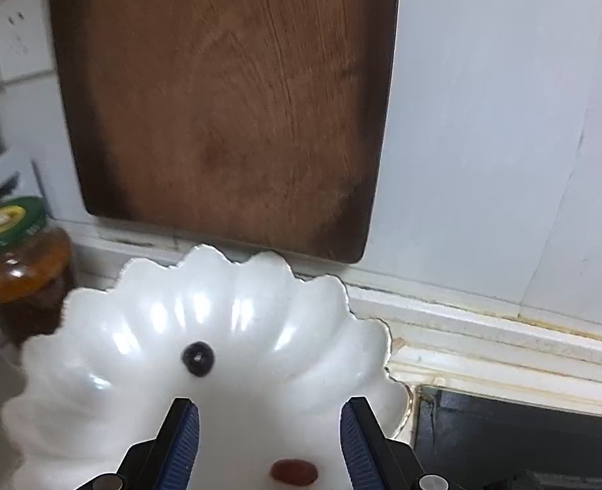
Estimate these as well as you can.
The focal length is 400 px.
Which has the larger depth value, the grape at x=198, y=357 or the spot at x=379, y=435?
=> the grape at x=198, y=357
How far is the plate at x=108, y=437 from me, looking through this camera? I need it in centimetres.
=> 25.9 centimetres
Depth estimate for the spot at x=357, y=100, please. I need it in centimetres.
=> 24.1 centimetres
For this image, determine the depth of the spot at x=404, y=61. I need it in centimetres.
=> 24.7 centimetres
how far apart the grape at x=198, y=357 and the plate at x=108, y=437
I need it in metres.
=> 0.099 metres
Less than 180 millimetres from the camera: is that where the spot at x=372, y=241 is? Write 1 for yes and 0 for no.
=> 0
